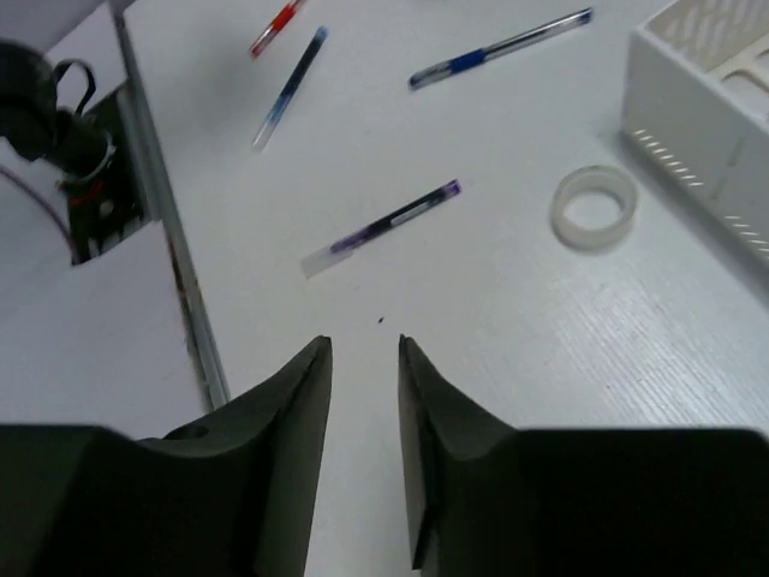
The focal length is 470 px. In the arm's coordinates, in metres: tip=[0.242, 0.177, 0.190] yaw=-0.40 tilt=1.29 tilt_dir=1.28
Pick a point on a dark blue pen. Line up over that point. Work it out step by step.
Dark blue pen: pixel (319, 39)
Going straight down, the gripper lands at: (475, 416)
Error right in the image ≈ -0.130 m
Error up in the image ≈ 0.376 m
Image right, in the arm's axes = (cos(yaw), sin(yaw)) = (cos(-0.40), sin(-0.40)) = (0.921, -0.389)
Image up, in the arm's axes = (-sin(yaw), cos(yaw)) = (0.389, 0.921)
Move = error right * image right + error up * image up = -0.130 * (0.921, -0.389) + 0.376 * (0.389, 0.921) = (0.027, 0.397) m
Goal = tip + move = (0.242, 0.177) + (0.027, 0.397) = (0.269, 0.574) m
Distance to move = sqrt(0.027^2 + 0.397^2) = 0.398 m
Lined up before the move (within 0.02 m)? 0.398 >= 0.02, so no
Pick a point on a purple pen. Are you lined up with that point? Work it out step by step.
Purple pen: pixel (327, 257)
Going straight down, the gripper lands at: (475, 416)
Error right in the image ≈ -0.112 m
Error up in the image ≈ 0.131 m
Image right, in the arm's axes = (cos(yaw), sin(yaw)) = (cos(-0.40), sin(-0.40)) = (0.921, -0.389)
Image up, in the arm's axes = (-sin(yaw), cos(yaw)) = (0.389, 0.921)
Move = error right * image right + error up * image up = -0.112 * (0.921, -0.389) + 0.131 * (0.389, 0.921) = (-0.052, 0.164) m
Goal = tip + move = (0.242, 0.177) + (-0.052, 0.164) = (0.190, 0.341) m
Distance to move = sqrt((-0.052)^2 + 0.164^2) = 0.172 m
Lined up (within 0.02 m)? 0.172 >= 0.02, so no
